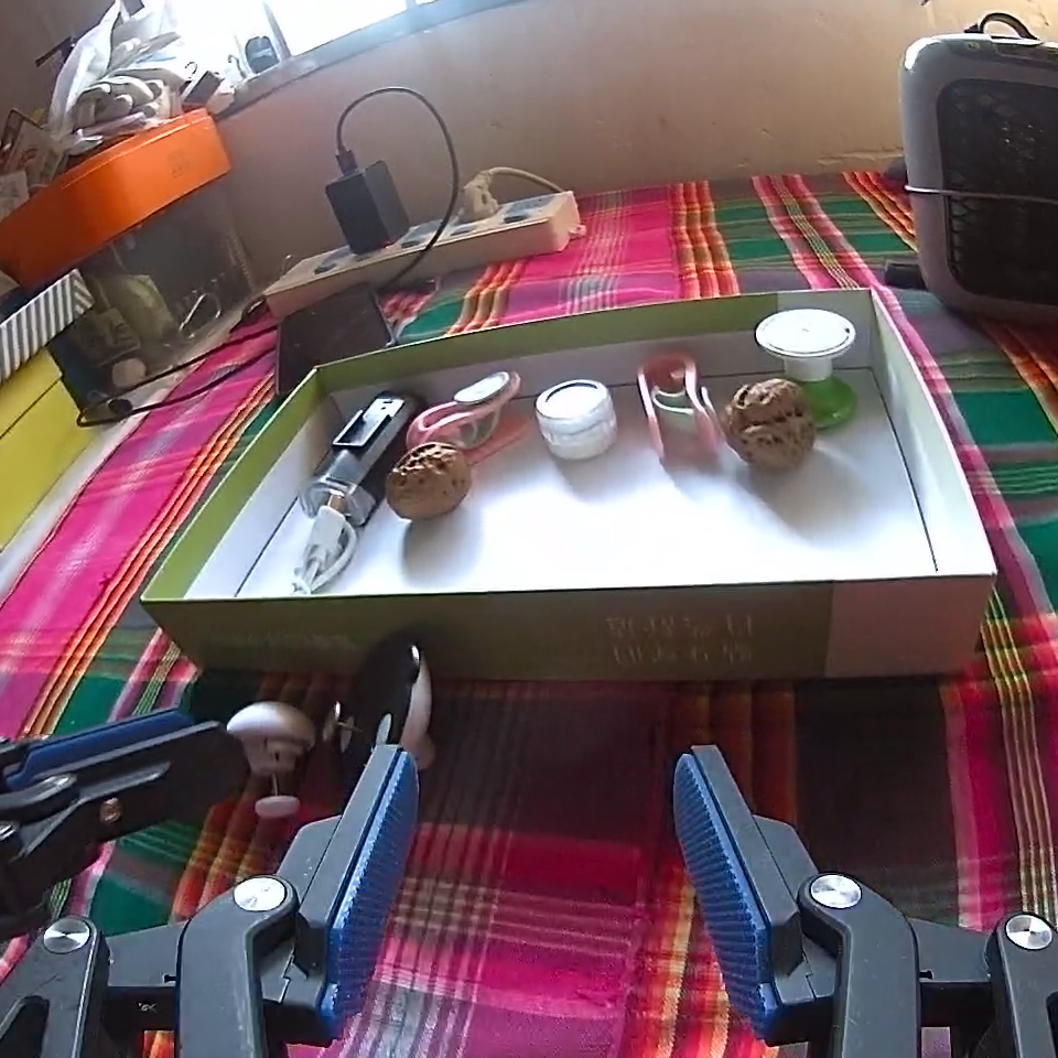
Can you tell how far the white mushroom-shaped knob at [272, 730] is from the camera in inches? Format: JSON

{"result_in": 6.5}

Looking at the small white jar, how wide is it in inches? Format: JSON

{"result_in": 1.1}

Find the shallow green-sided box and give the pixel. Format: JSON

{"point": [501, 641]}

